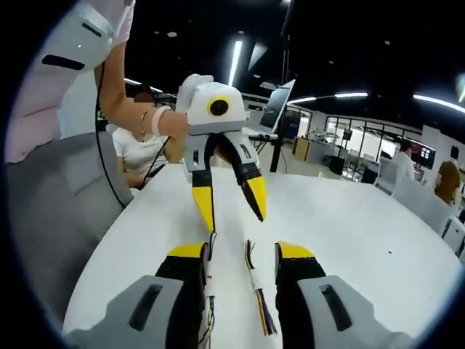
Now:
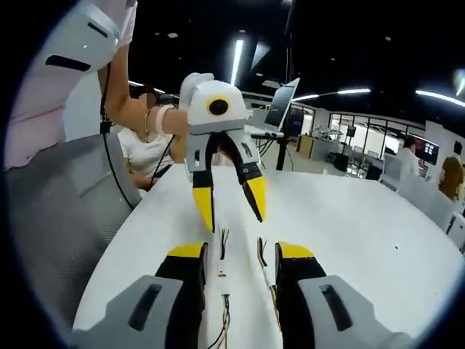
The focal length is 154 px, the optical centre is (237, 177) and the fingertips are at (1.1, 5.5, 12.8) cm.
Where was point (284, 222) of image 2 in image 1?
[279, 224]
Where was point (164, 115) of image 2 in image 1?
[160, 117]
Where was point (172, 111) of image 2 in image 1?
[169, 113]
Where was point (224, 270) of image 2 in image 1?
[211, 272]
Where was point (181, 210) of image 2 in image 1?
[179, 210]
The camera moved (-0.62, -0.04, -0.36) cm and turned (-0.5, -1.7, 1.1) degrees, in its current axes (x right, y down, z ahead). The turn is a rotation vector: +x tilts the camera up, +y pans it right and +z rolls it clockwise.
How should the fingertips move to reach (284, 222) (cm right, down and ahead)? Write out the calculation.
In image 1: (279, 224)
Lens distortion: small
Without the rotation = (279, 224) rotated by (0.5, 1.7, -1.1) degrees = (285, 222)
Disparity in x = 285 − 284 = 1 px, too small to triangulate
Depth by eye ≈ 30.1 cm
Right of the camera ≈ 9.7 cm
Down from the camera ≈ 9.3 cm
Offset = (right, down, depth) − fingertips = (9.7, 9.3, 30.1) − (1.1, 5.5, 12.8) = (8.6, 3.8, 17.3) cm
Between the fingers? no
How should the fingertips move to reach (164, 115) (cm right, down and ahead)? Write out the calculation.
In image 1: (160, 117)
Lens distortion: too large to triangulate
Depth by eye ≈ 24.8 cm
Right of the camera ≈ -13.7 cm
Down from the camera ≈ -11.5 cm
Offset = (right, down, depth) − fingertips = (-13.7, -11.5, 24.8) − (1.1, 5.5, 12.8) = (-14.8, -17.0, 12.0) cm
Between the fingers? no
